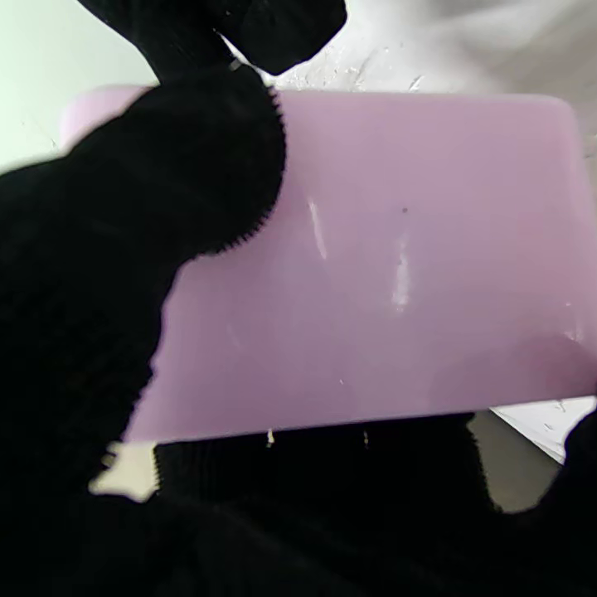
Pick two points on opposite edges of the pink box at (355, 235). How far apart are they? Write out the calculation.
Actual size: about 7.5 cm
Endpoints: (340, 92), (375, 420)
Size in the image = sqrt((375 - 340)^2 + (420 - 92)^2) = 330 px
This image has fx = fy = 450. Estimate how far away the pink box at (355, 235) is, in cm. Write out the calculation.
Depth = focal length * actual size / size in the image = 450 * 7.5 / 330 = 10.2 cm
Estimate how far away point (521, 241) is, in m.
0.104
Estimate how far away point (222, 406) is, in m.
0.095
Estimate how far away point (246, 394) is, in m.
0.096
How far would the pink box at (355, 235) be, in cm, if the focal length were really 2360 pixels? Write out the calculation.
Depth = focal length * actual size / size in the image = 2360 * 7.5 / 330 = 53.6 cm
